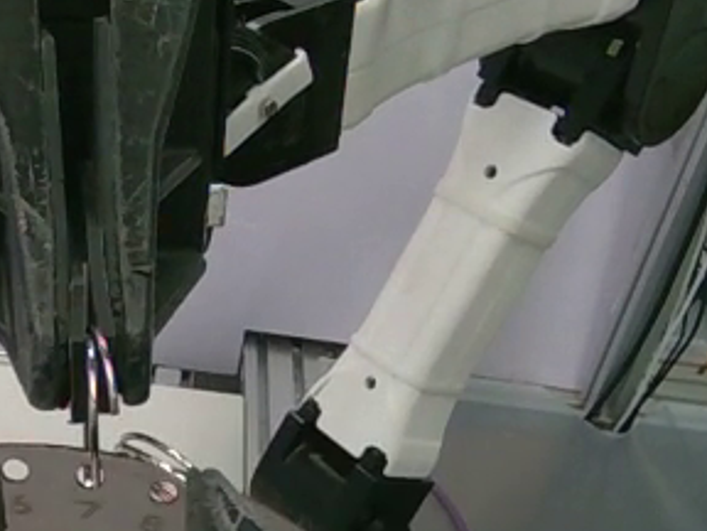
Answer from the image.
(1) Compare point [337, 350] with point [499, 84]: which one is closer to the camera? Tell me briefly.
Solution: Point [499, 84], it seems.
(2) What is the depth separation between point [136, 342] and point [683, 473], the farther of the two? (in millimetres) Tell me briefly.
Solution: Close to 728 mm.
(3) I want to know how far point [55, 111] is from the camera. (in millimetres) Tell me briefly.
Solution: Depth: 168 mm.
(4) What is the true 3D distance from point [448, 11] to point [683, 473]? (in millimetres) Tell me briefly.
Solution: About 578 mm, straight-line.
